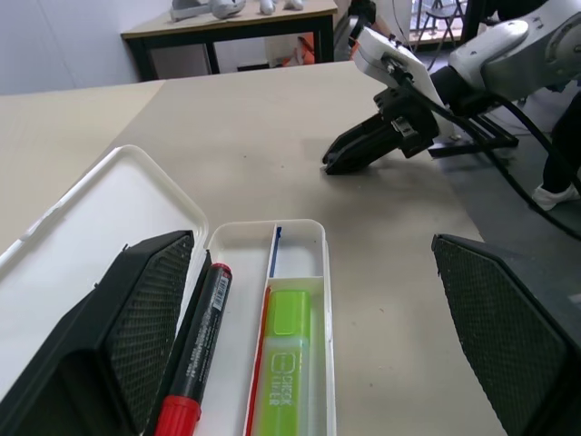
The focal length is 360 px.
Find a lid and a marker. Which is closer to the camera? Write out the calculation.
Lid: at (289, 306), depth ≈ 22.7 cm
Marker: at (180, 413), depth ≈ 17.4 cm
Comparison: 17.4 < 22.7
Answer: marker
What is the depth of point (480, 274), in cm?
7.8
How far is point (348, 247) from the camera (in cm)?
27.7
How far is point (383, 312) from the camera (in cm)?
22.6
